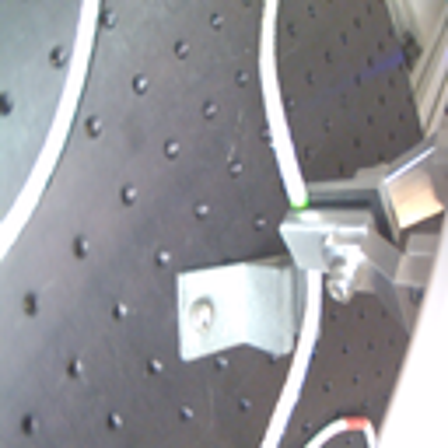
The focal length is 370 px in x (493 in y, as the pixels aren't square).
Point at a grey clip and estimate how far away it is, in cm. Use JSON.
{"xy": [246, 313], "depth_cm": 17.5}
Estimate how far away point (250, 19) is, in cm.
18.3
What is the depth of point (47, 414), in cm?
12.3
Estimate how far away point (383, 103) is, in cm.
26.3
